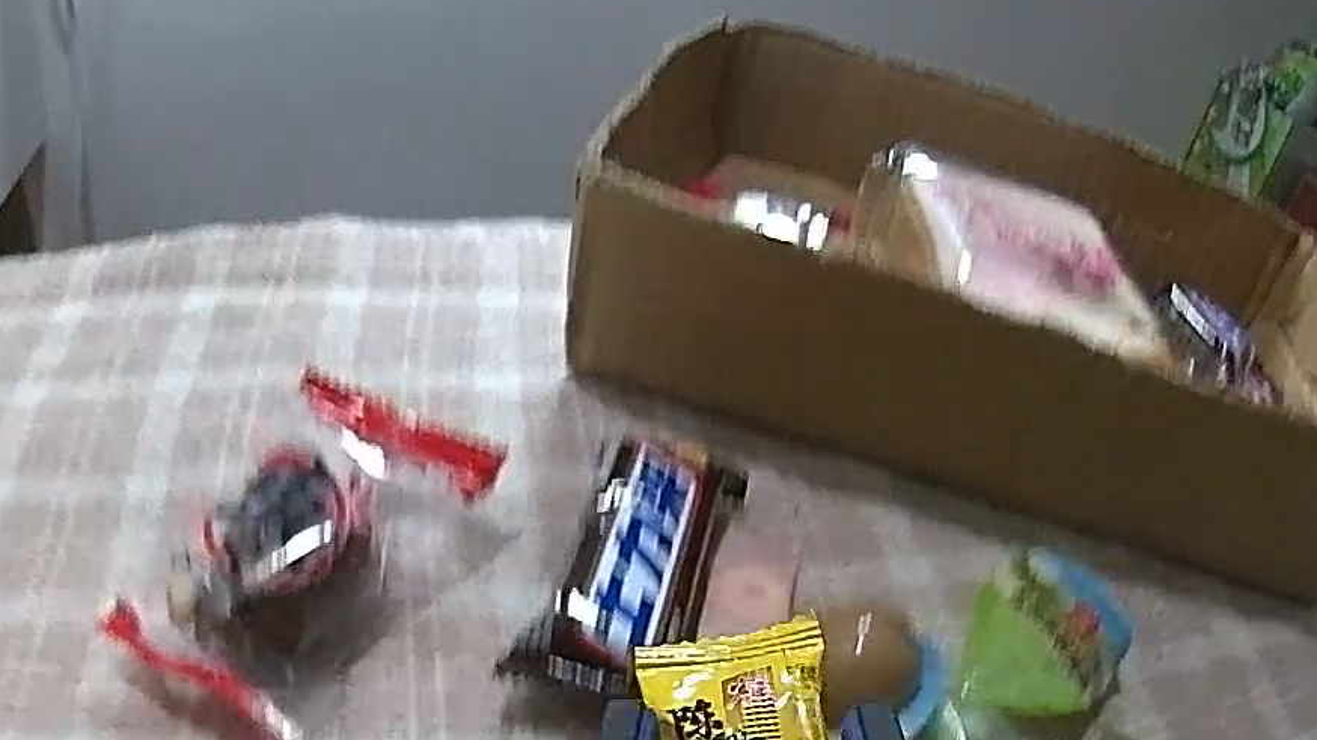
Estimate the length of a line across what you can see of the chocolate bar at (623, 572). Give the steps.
Physical span ≈ 3.0 cm
Edges: (574, 548), (703, 611)
Span in pixels = sqrt((703 - 574)^2 + (611 - 548)^2) = 144 px
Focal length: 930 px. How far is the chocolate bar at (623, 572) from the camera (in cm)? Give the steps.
Depth = focal length * physical span / span in pixels = 930 * 3.0 / 144 = 19.4 cm
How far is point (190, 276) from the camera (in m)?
0.256
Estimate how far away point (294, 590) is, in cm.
16.7
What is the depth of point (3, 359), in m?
0.215
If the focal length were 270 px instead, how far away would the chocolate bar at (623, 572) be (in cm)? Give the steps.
Depth = focal length * physical span / span in pixels = 270 * 3.0 / 144 = 5.6 cm
